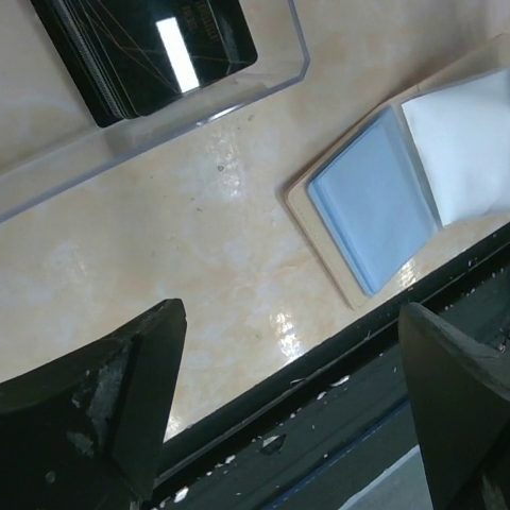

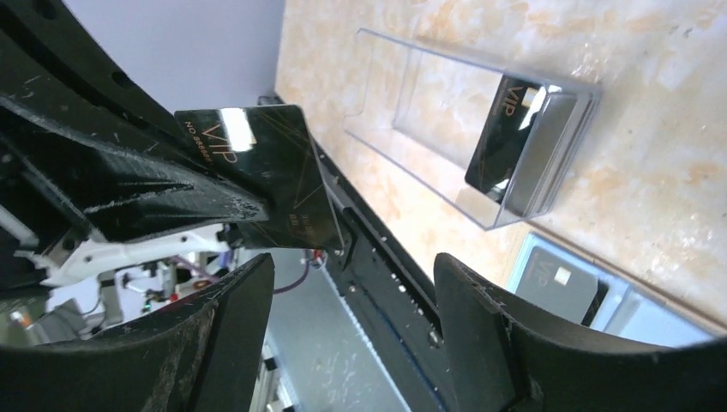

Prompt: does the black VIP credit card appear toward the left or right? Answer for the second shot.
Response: right

